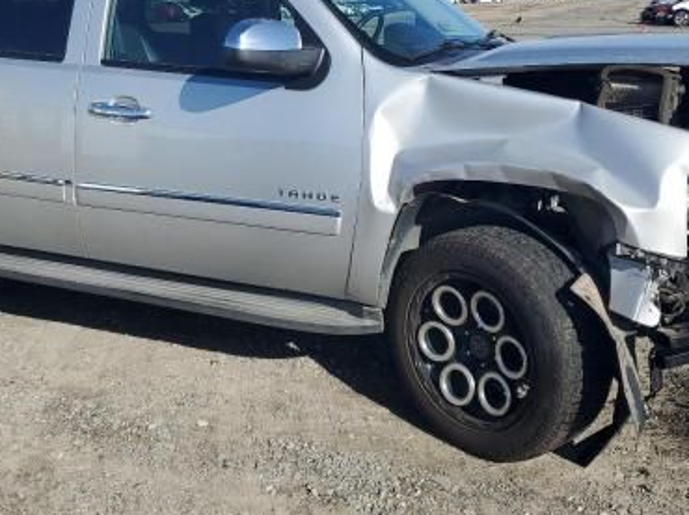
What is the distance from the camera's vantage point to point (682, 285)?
365 centimetres

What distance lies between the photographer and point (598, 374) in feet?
11.8

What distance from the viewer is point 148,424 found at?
400 cm

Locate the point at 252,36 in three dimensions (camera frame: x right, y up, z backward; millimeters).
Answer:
(-352, 849, -3541)

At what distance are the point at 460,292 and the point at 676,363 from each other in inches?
31.6

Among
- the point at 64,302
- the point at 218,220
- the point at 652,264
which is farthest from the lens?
the point at 64,302

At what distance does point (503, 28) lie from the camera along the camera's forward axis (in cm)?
3449

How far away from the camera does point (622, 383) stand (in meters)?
3.46

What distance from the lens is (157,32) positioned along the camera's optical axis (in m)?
4.16

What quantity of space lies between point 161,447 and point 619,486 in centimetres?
178

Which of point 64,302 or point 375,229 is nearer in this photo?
point 375,229

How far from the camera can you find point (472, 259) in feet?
11.8

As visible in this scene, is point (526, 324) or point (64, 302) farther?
point (64, 302)

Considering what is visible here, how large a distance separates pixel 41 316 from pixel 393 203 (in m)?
2.40

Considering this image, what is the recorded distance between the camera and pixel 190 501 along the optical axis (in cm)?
347

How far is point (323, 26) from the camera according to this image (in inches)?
152

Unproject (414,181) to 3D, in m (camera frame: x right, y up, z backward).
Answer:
(0.27, 0.30, -3.69)

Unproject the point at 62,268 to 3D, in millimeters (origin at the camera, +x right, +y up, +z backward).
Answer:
(-1384, -57, -4530)

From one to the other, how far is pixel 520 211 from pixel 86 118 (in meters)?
1.96

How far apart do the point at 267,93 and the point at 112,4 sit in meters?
0.96

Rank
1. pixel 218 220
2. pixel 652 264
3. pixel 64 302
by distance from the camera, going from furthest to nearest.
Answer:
pixel 64 302
pixel 218 220
pixel 652 264

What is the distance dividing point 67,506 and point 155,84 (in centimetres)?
180
